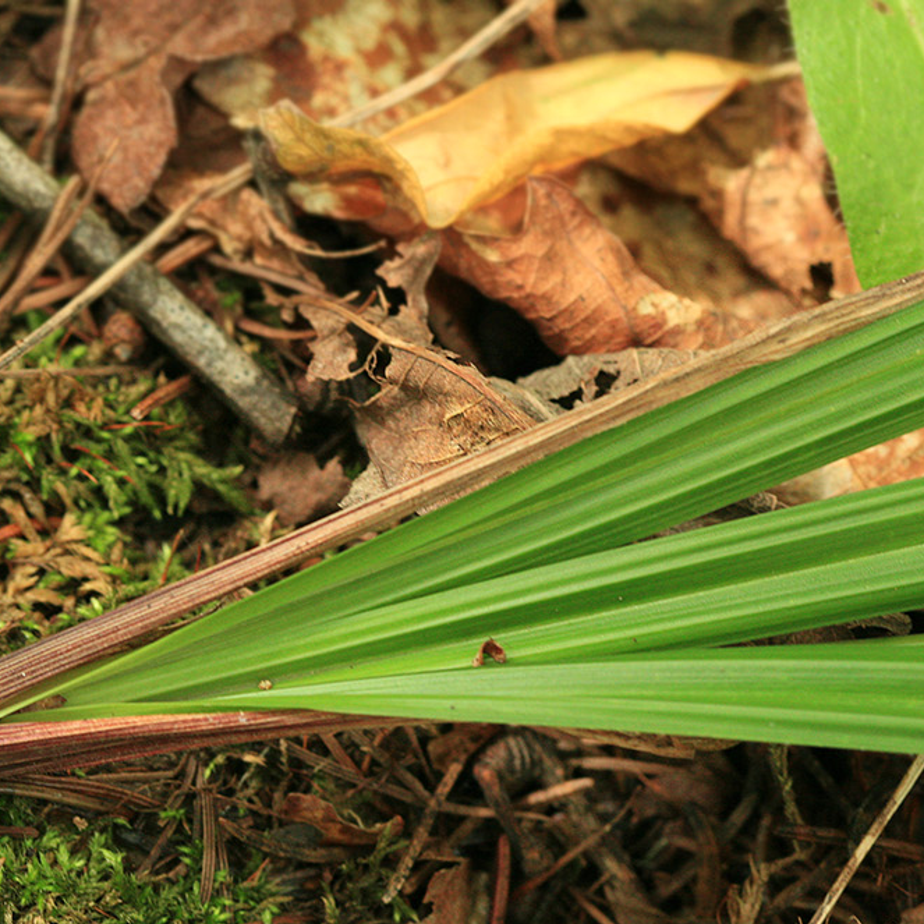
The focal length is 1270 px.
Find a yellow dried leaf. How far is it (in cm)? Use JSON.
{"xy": [496, 137], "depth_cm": 16.8}
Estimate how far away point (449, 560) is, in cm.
12.5
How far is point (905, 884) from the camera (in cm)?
14.8
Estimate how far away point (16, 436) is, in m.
0.15
